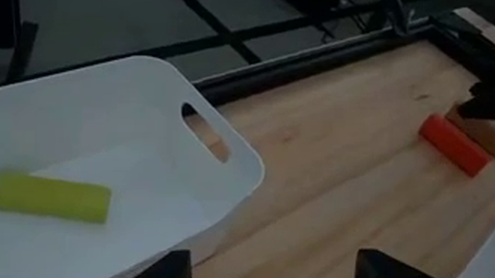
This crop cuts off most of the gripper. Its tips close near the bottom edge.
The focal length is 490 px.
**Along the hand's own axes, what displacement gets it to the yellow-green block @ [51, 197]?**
Left: 13.6 centimetres / down: 6.6 centimetres / forward: 22.1 centimetres

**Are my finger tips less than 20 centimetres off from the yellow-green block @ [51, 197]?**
Nope

